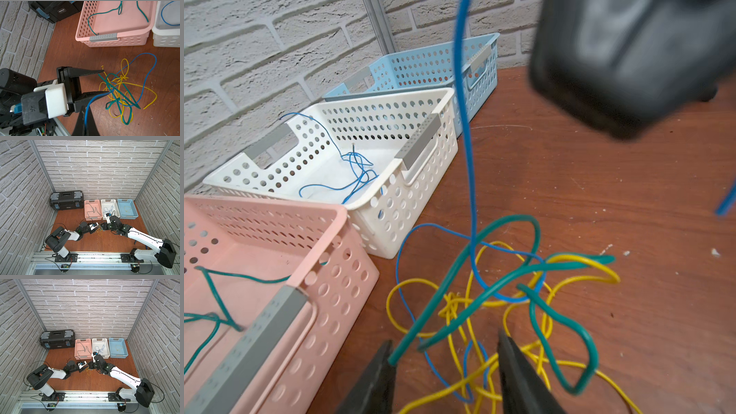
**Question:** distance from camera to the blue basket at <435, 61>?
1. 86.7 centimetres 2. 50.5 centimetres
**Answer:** 2. 50.5 centimetres

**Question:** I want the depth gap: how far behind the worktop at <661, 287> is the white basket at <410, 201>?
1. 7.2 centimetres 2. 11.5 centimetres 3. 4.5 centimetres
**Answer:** 1. 7.2 centimetres

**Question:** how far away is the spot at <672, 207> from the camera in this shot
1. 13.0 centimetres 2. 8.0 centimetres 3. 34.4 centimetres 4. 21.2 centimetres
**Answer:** 4. 21.2 centimetres

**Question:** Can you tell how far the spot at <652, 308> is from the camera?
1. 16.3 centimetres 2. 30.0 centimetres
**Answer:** 1. 16.3 centimetres

